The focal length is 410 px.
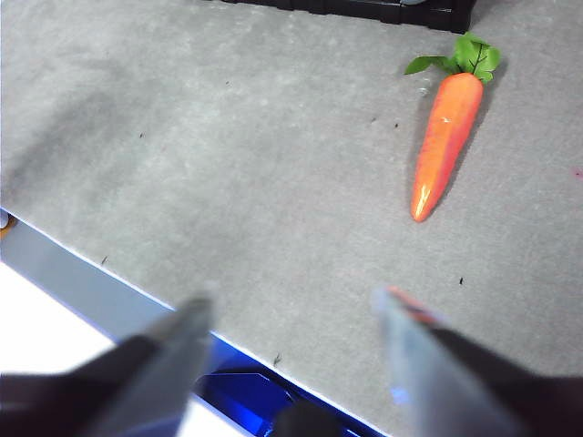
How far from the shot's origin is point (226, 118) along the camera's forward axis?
465 millimetres

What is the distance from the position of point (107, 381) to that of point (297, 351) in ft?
0.93

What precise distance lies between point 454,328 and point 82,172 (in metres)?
0.44

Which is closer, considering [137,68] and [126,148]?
[126,148]

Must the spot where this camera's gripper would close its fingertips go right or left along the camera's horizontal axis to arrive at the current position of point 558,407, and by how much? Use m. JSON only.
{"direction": "right", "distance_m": 0.036}

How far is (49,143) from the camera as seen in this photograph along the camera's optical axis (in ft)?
1.73

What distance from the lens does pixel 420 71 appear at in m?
0.42

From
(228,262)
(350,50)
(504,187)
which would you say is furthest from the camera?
(350,50)

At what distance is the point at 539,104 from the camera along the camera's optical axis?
37.2 centimetres

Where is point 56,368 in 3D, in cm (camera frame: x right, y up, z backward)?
(-23.4, -14.6, -39.7)

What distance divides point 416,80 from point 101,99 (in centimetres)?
39.5

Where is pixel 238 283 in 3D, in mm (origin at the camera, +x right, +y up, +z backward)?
(-56, -61, -378)

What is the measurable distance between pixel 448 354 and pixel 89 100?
1.898 feet

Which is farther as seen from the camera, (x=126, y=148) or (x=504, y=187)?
(x=126, y=148)

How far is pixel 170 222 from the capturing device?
16.76 inches

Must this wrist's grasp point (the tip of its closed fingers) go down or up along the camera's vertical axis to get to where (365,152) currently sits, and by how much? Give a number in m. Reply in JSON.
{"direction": "up", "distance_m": 0.089}

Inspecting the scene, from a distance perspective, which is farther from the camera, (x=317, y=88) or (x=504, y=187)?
(x=317, y=88)

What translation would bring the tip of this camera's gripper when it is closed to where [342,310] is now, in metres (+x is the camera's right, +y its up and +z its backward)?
(0.037, -0.053, -0.209)

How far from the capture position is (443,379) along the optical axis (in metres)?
0.09

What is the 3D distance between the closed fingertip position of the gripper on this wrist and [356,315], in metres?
0.22

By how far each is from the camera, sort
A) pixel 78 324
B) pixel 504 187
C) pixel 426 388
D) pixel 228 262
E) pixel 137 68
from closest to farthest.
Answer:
pixel 426 388 < pixel 504 187 < pixel 228 262 < pixel 78 324 < pixel 137 68

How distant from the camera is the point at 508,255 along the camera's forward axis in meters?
0.33

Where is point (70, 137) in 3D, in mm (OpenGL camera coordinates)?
(-289, 102, -523)

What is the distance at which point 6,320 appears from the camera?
1.433 ft

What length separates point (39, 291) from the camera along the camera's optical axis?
1.451 ft

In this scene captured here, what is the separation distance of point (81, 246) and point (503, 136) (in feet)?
1.43
